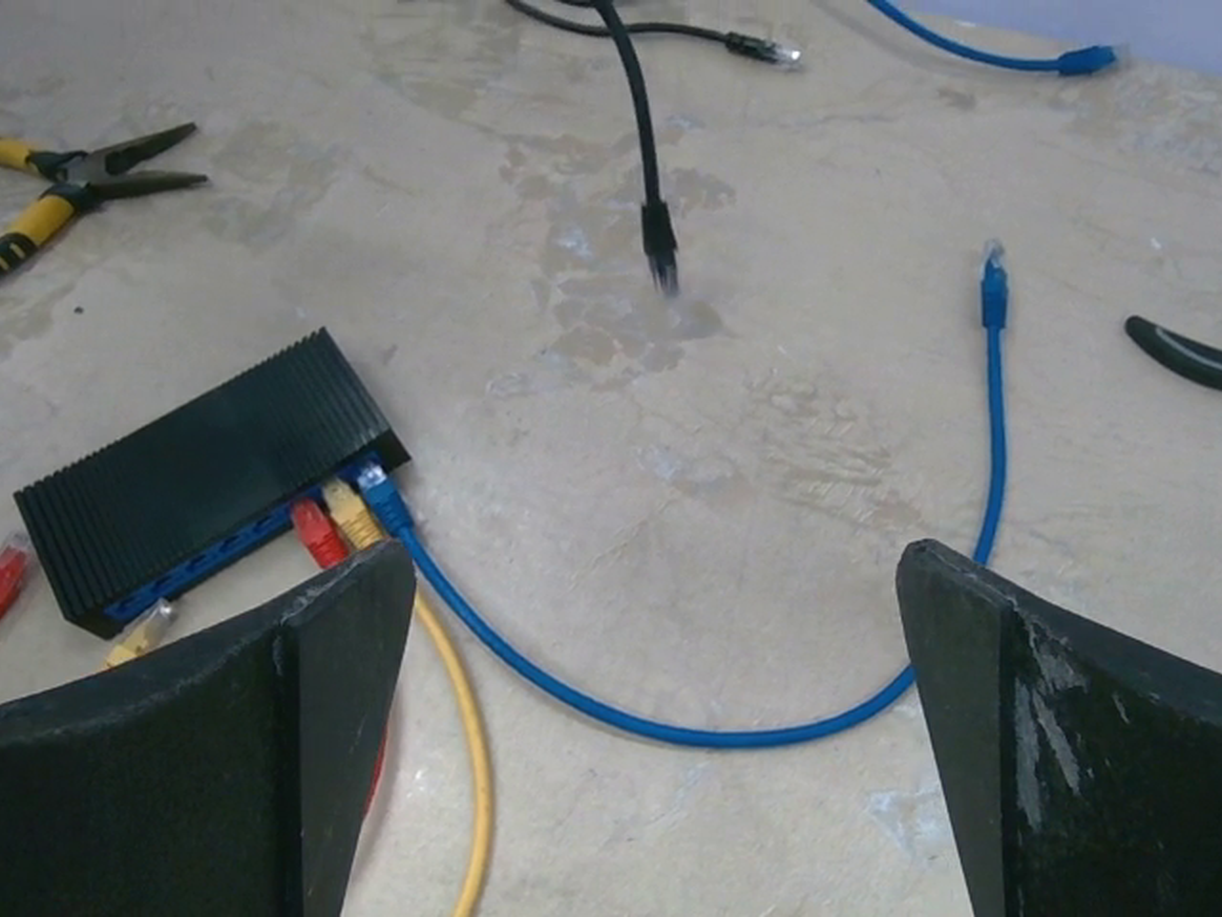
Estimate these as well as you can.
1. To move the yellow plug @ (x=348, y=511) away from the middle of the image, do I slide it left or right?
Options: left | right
left
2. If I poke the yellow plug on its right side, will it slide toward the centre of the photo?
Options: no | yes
no
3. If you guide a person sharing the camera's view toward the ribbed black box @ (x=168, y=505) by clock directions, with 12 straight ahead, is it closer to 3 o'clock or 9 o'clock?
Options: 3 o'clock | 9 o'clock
9 o'clock
